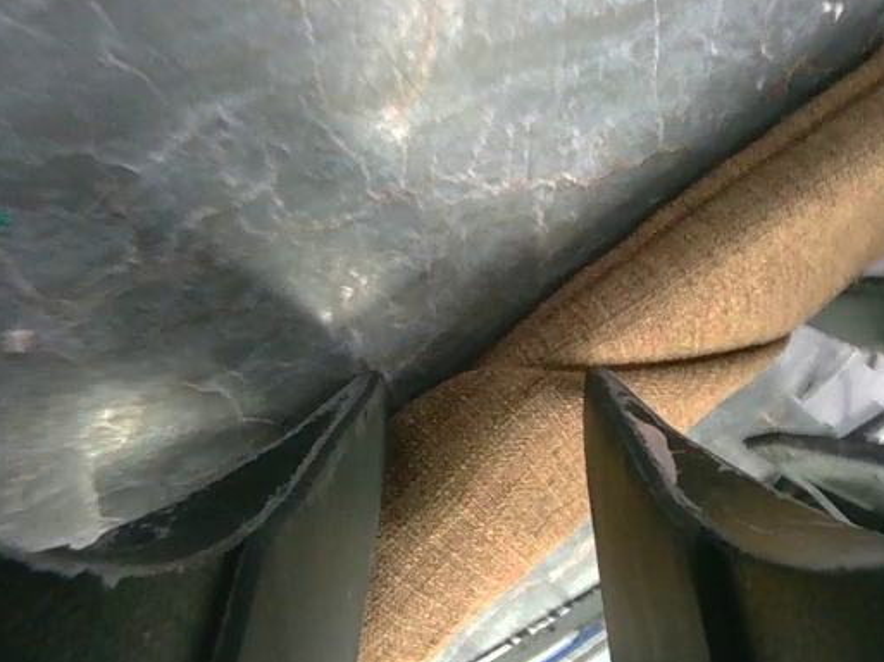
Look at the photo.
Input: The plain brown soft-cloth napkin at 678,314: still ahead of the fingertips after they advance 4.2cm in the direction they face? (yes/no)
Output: no
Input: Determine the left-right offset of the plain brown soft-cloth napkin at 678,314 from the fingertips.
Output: 4.3cm to the right
